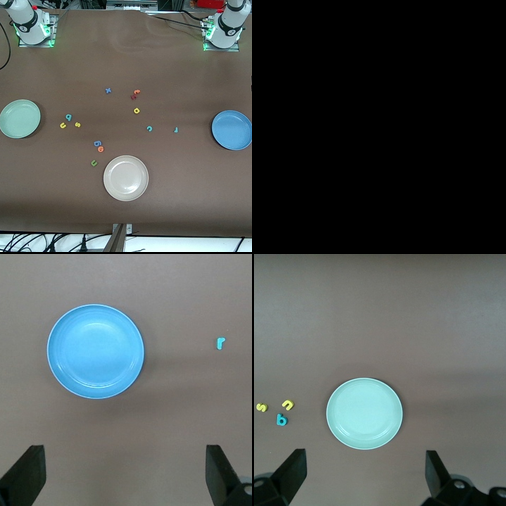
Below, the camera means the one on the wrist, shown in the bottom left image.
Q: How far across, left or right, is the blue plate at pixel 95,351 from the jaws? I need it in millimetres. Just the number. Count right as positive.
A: -91
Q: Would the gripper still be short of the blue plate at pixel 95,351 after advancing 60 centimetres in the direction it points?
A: no
